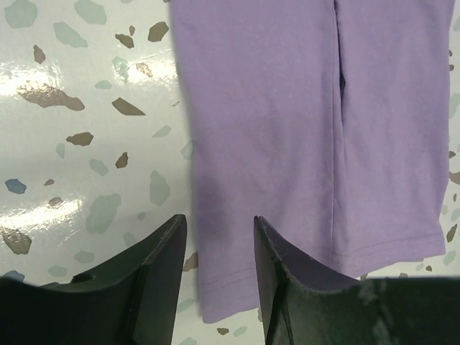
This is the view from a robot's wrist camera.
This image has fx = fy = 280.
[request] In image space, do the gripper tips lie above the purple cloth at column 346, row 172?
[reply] no
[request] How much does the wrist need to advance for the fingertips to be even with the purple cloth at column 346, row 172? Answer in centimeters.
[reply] 7.0
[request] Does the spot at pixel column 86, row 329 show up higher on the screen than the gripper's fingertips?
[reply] no
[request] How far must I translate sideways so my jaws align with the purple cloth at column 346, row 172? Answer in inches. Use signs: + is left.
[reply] -3.9
